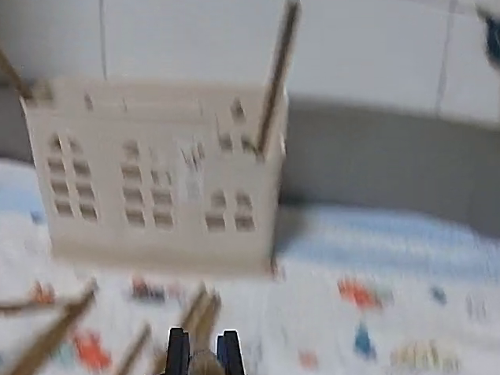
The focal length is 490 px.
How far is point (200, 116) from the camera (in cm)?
31.7
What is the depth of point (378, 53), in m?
0.41
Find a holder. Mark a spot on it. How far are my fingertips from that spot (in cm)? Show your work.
Where the fingertips would meet: pixel (200, 357), depth: about 12.9 cm
Holder: pixel (159, 184), depth: about 35.2 cm
Forward = object depth - fingertip depth = 35.2 - 12.9 = 22.3 cm
Right of the fingertips: about -2.8 cm
Down from the fingertips: about -6.5 cm
Distance = sqrt(forward^2 + right^2 + down^2) = sqrt(22.3^2 + (-2.8)^2 + (-6.5)^2) = 23.4 cm
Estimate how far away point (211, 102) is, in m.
0.38
